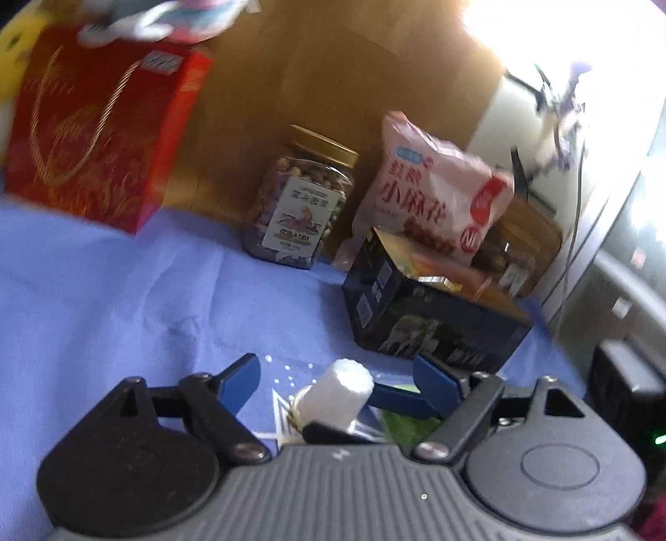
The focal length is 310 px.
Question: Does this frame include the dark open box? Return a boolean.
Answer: True

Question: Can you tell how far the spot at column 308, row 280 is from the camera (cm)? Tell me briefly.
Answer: Maybe 36.0 centimetres.

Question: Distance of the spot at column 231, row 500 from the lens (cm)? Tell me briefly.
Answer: It's 4.4 centimetres away.

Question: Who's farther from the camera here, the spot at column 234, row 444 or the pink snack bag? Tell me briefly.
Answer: I think the pink snack bag.

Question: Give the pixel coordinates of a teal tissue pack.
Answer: No teal tissue pack in view, so I can't say.

